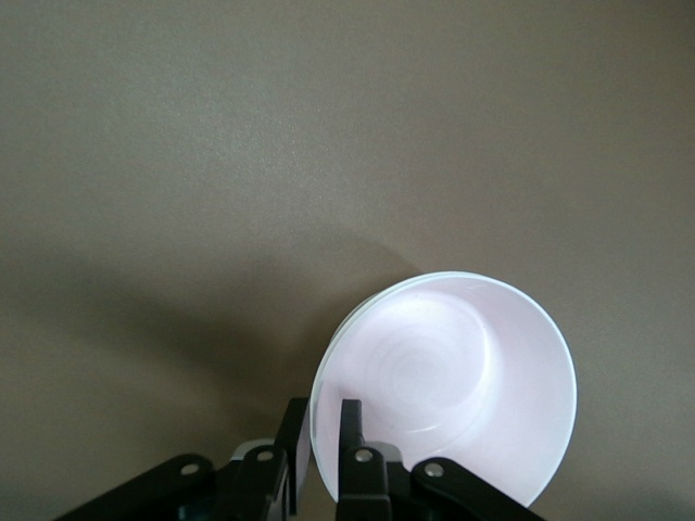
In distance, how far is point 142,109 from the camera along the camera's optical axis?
0.189 metres

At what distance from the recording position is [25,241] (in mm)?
183

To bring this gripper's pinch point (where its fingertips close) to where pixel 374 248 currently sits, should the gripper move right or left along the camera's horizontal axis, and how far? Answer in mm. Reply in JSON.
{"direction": "right", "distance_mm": 22}

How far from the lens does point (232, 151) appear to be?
19.8cm

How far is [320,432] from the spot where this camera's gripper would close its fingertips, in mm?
12

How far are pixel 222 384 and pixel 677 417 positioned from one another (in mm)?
281

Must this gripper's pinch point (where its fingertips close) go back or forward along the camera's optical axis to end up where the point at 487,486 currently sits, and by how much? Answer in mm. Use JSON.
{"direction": "back", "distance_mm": 62}

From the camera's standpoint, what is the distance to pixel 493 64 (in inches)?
8.74

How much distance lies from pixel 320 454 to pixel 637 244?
0.220m

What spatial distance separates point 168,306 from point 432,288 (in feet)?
0.410

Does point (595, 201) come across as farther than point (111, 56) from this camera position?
Yes

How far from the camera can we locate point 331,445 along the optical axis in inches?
7.06

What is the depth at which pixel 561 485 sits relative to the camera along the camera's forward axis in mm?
253

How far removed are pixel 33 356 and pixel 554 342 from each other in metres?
0.234

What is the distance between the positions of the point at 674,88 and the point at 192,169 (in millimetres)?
276

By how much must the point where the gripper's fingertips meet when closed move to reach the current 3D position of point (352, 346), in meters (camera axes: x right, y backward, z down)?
(0.011, -0.042, -0.022)

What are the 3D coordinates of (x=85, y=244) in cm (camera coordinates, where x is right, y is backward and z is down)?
(-12.0, -18.8, -0.9)

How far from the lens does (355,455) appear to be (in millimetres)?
118

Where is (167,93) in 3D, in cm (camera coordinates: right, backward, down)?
(-8.3, -19.0, -7.8)

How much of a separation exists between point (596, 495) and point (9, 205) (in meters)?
0.354

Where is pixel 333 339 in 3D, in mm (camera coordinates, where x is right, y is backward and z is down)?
(-7, -178, 31)

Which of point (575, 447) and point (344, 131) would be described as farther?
point (575, 447)

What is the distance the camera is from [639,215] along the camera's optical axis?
0.816 feet

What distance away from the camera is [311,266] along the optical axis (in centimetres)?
21.0

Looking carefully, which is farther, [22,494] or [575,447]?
[575,447]
